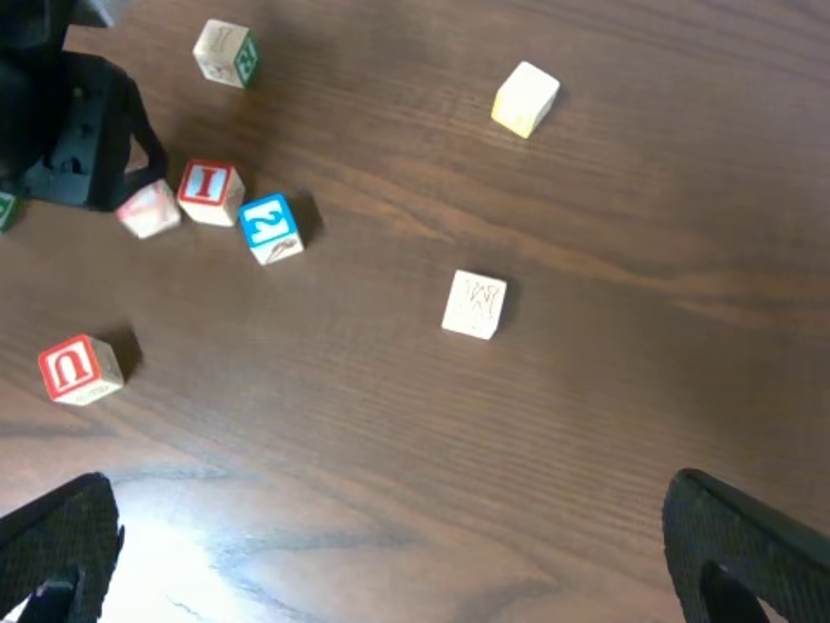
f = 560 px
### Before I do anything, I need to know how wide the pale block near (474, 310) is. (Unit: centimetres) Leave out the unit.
3

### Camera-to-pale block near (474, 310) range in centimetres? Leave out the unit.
32

